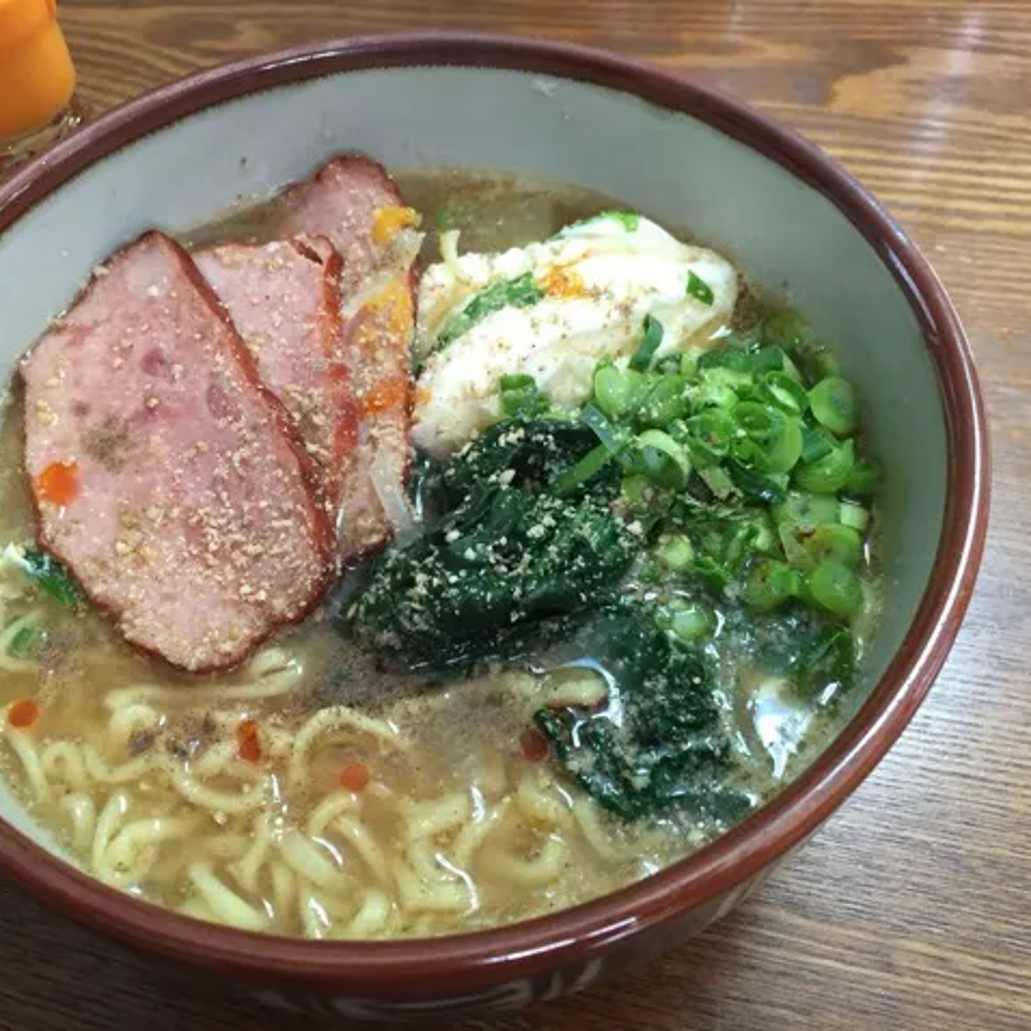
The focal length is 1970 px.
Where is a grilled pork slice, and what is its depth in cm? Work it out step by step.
Location: (169, 466)
Edge pixels: (100, 268), (238, 661)
Size in the image = √((238 - 100)² + (661 - 268)²) = 417 px
Real size ≈ 7.4 cm
Depth = focal length × real size / size in the image = 1970 × 7.4 / 417 = 35.0 cm
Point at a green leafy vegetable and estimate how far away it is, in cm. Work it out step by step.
Location: (499, 553)
Edge pixels: (376, 650), (609, 462)
Size in the image = √((609 - 376)² + (650 - 462)²) = 299 px
Real size ≈ 5.0 cm
Depth = focal length × real size / size in the image = 1970 × 5.0 / 299 = 32.9 cm
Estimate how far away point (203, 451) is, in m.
0.351
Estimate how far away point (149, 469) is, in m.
0.351
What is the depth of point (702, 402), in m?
0.341
